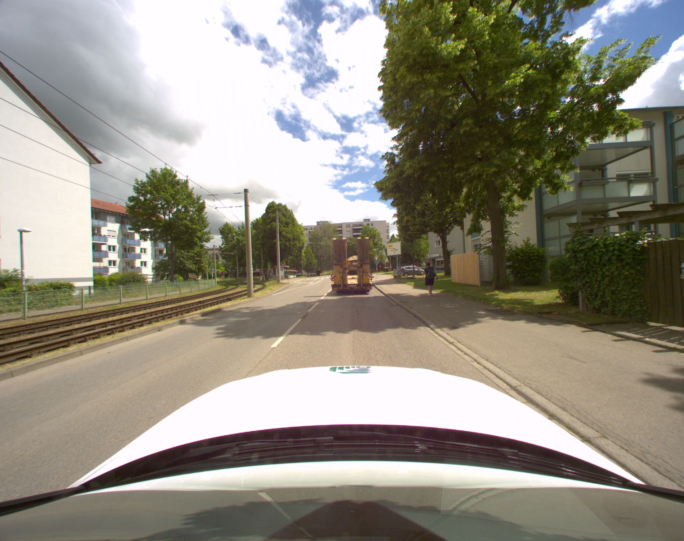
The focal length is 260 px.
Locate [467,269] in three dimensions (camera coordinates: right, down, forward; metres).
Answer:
(7.38, 0.02, 15.63)

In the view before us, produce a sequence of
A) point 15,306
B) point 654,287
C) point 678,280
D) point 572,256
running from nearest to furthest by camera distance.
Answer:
point 678,280, point 654,287, point 572,256, point 15,306

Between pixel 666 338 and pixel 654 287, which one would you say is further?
pixel 654 287

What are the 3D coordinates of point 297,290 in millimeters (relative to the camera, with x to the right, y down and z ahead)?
(-3966, 1706, 20554)

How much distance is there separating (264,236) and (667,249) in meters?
48.1

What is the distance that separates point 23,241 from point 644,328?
101 feet

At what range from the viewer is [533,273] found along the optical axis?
12553 millimetres

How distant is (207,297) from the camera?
19079 millimetres

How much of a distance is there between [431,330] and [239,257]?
64982mm

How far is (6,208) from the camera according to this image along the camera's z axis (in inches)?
656

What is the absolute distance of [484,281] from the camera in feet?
52.2

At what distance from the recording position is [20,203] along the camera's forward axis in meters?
17.4

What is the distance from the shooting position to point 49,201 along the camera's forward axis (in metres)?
19.0

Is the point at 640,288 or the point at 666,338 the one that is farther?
the point at 640,288

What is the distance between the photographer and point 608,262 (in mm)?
5875

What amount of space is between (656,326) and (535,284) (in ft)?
26.9

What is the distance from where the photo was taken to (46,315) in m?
11.6

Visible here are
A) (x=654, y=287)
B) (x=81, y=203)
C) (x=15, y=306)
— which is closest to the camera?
(x=654, y=287)

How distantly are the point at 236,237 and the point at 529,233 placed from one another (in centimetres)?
6189

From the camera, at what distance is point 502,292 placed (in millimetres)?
10935

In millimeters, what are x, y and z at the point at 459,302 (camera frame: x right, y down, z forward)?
(4295, 1277, 9774)

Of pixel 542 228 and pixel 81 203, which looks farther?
pixel 81 203

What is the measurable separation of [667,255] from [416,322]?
511cm
